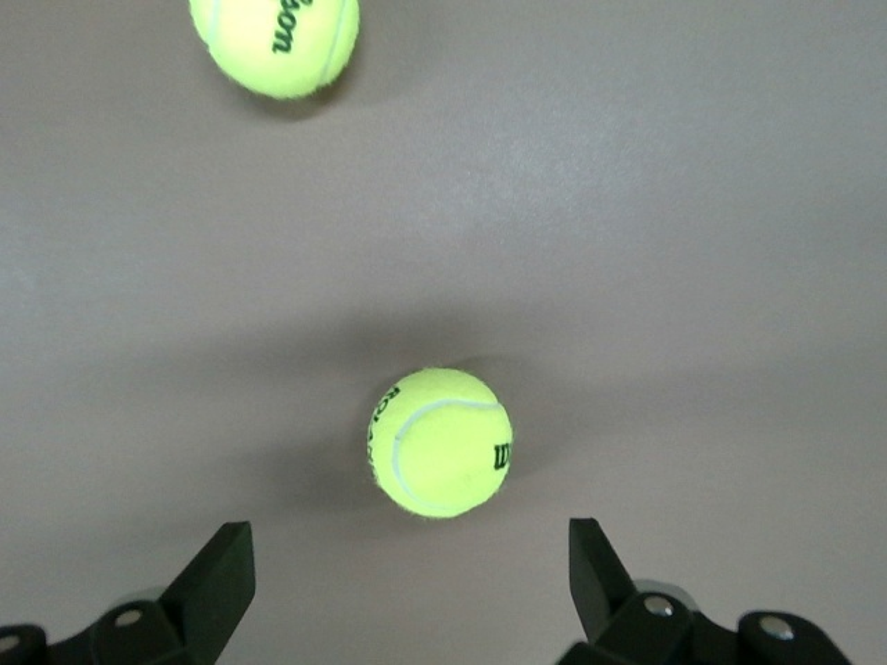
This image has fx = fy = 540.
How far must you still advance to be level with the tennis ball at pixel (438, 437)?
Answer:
6.5 centimetres
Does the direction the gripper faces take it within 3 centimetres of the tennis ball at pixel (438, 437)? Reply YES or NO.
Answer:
YES
